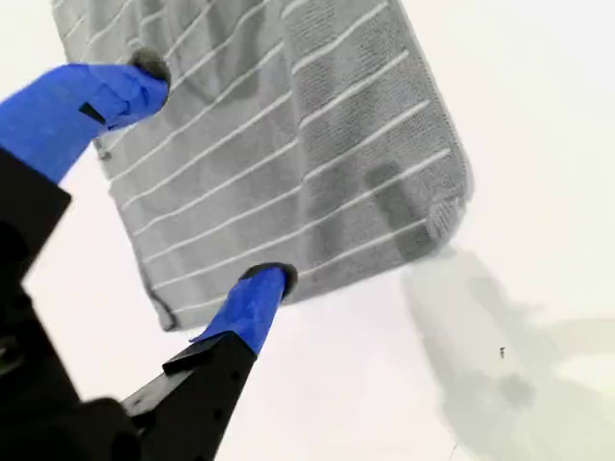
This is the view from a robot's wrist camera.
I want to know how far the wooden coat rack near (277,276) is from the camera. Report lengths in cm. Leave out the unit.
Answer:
not found
